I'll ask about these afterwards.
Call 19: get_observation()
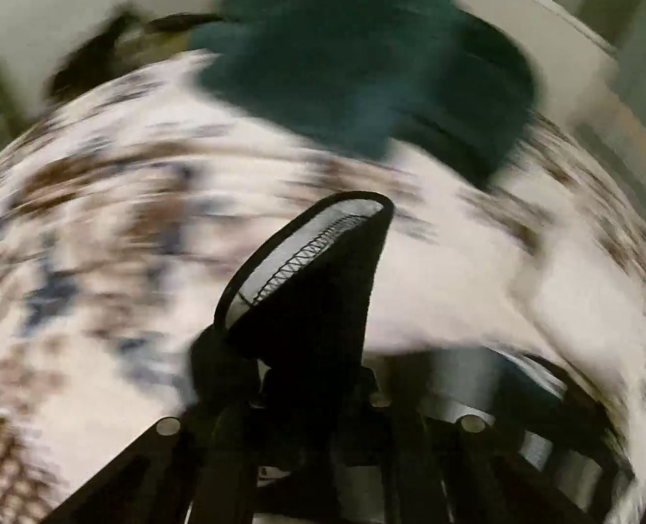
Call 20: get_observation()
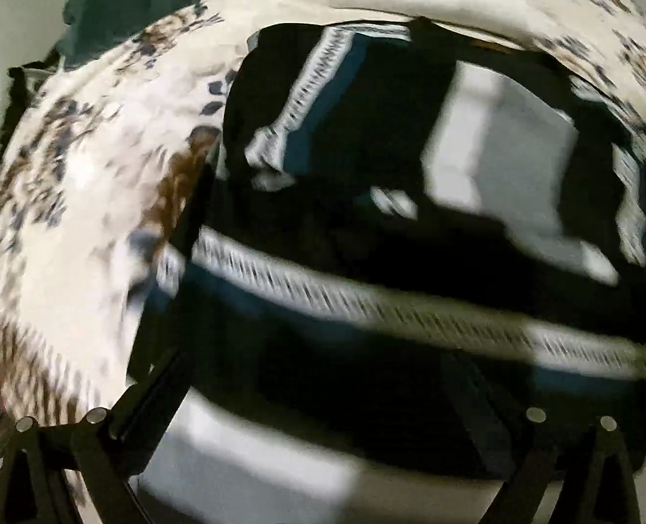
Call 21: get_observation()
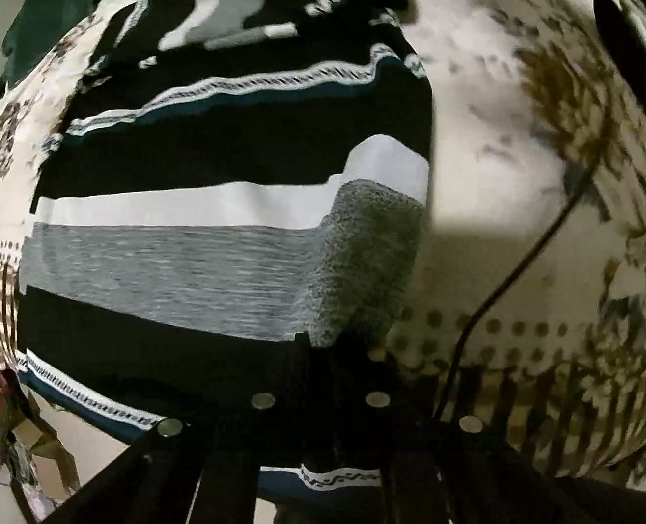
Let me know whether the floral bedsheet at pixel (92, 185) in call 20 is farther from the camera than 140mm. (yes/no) yes
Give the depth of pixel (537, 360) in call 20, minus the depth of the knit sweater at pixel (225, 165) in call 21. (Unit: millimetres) -63
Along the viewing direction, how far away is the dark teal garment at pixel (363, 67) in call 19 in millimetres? 390
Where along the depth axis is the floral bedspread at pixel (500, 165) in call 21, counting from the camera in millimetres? 159
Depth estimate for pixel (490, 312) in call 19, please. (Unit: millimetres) 317
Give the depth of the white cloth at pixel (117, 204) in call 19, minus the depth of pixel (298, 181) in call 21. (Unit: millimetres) 96
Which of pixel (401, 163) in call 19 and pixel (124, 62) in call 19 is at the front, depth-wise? pixel (401, 163) in call 19
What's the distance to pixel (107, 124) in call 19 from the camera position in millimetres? 354
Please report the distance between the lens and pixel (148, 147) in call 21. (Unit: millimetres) 202
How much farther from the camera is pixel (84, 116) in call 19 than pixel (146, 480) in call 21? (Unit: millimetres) 317
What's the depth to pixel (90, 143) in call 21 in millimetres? 213
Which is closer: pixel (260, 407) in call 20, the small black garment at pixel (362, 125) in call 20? pixel (260, 407) in call 20
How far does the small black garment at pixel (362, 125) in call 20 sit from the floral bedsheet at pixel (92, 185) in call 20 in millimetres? 288
